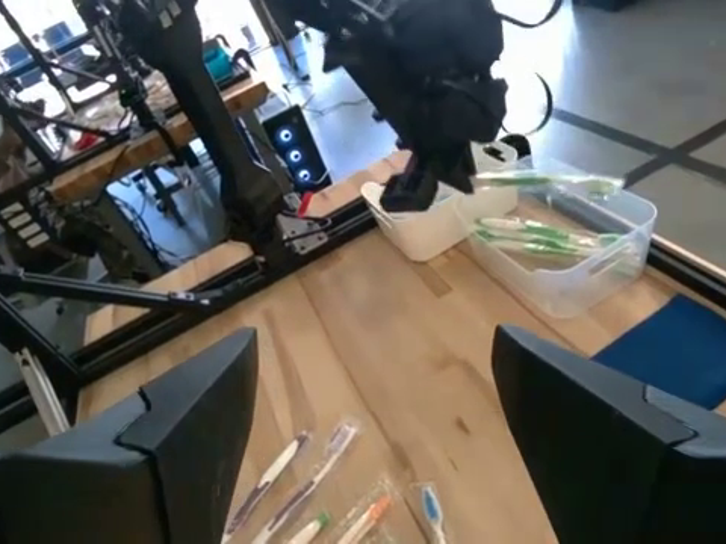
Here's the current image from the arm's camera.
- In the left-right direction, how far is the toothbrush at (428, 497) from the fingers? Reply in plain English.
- Centering the tool tip on the toothbrush at (428, 497) calls for a sideways translation of 2.7 inches to the right.
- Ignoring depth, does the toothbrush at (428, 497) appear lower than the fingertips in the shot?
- Yes.
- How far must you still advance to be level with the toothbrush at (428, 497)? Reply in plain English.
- The axial distance from the jaws to the toothbrush at (428, 497) is 9.7 inches.
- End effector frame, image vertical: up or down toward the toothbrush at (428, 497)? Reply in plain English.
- Per the wrist feed, pointing the jaws at the toothbrush at (428, 497) needs a move down.
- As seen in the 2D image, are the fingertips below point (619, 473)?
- No.
